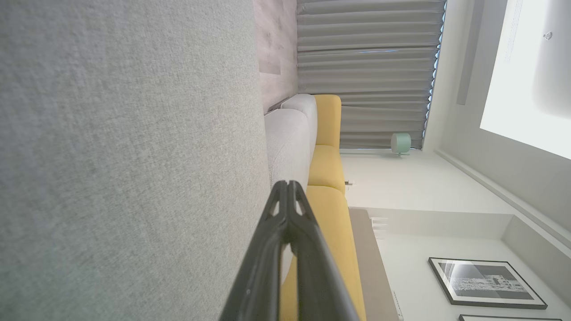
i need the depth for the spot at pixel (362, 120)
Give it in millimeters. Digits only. 3610
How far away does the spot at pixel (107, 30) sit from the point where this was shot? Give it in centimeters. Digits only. 11.4
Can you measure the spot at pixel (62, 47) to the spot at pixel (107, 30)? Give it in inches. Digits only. 1.1
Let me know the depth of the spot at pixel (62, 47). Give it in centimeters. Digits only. 9.4
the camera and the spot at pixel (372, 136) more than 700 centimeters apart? no
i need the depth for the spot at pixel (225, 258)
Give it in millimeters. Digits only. 248
